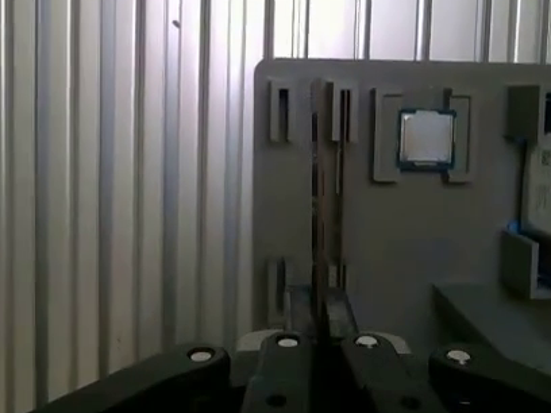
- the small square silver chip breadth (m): 0.032
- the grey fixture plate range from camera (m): 0.334
